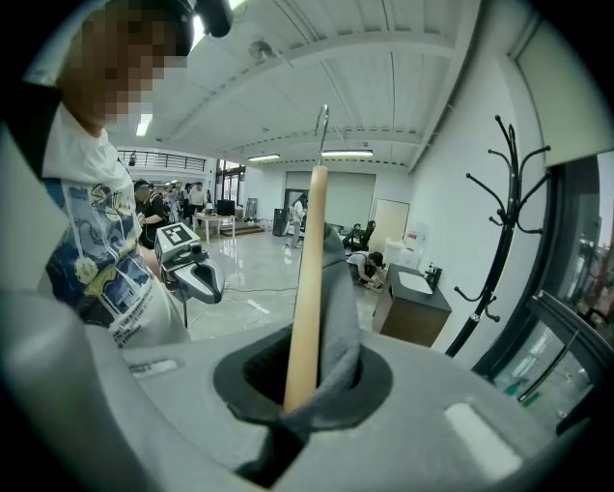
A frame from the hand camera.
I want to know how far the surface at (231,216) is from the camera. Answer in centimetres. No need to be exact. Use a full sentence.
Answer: From where the picture was taken, the surface at (231,216) is about 401 centimetres away.
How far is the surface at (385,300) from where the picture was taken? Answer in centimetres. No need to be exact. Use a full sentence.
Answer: The surface at (385,300) appears at a camera distance of 119 centimetres.
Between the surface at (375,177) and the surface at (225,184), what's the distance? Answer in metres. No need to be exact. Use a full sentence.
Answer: The straight-line distance between the surface at (375,177) and the surface at (225,184) is 5.60 metres.
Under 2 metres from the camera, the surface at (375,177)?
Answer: No
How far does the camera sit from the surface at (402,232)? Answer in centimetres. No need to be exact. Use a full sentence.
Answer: The surface at (402,232) appears at a camera distance of 353 centimetres.
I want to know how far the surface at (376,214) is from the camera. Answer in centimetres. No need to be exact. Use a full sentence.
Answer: The surface at (376,214) sits 378 centimetres from the camera.
